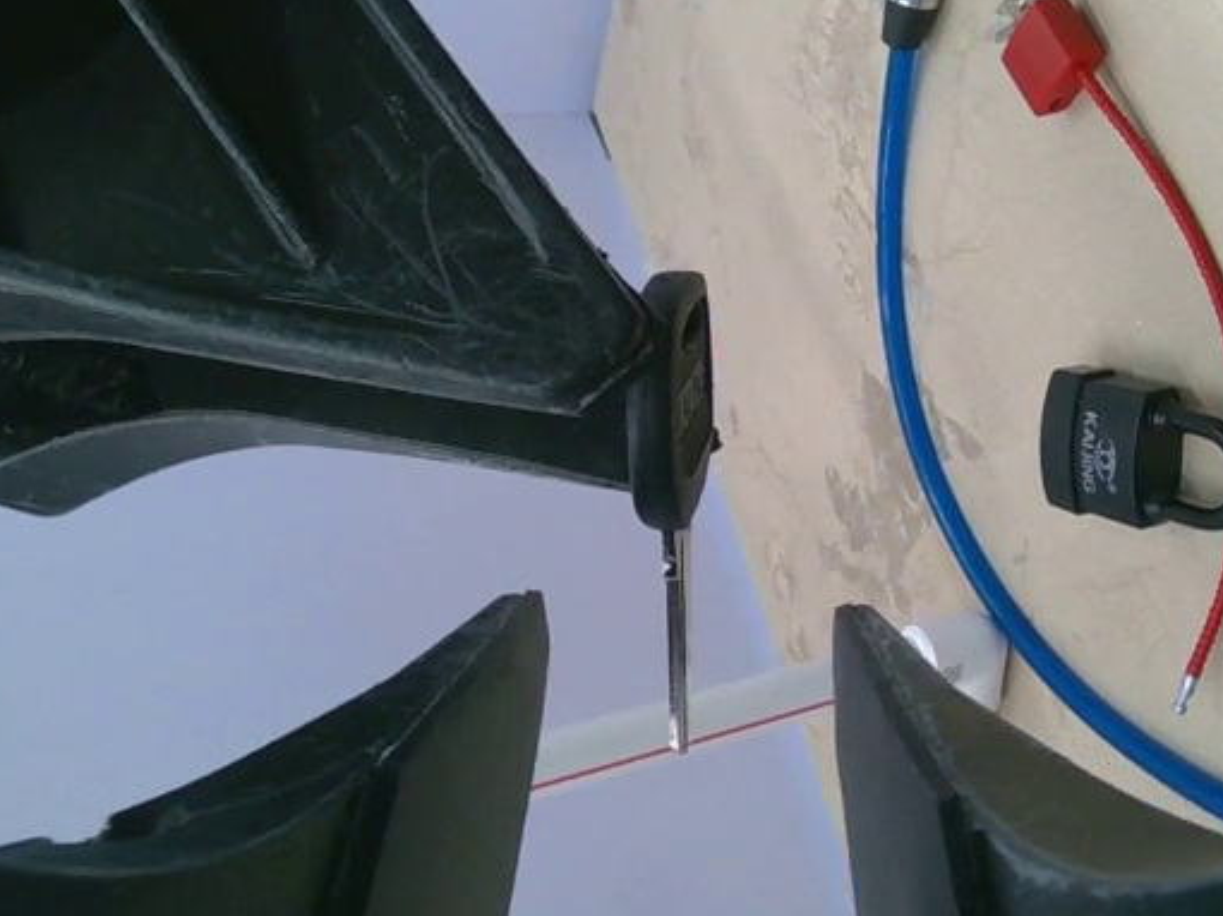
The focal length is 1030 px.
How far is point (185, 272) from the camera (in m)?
0.11
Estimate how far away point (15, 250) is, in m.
0.11
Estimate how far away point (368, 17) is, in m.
0.11
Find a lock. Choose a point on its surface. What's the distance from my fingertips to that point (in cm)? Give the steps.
Where the fingertips would meet: pixel (686, 634), depth ≈ 14.8 cm
Lock: pixel (1118, 420), depth ≈ 37.5 cm
Ahead = object depth - fingertip depth = 37.5 - 14.8 = 22.7 cm
Right of the fingertips ≈ 14.5 cm
Down from the fingertips ≈ -4.0 cm
Total distance = √(ahead² + right² + down²) = √(22.7² + 14.5² + (-4.0)²) = 27.2 cm
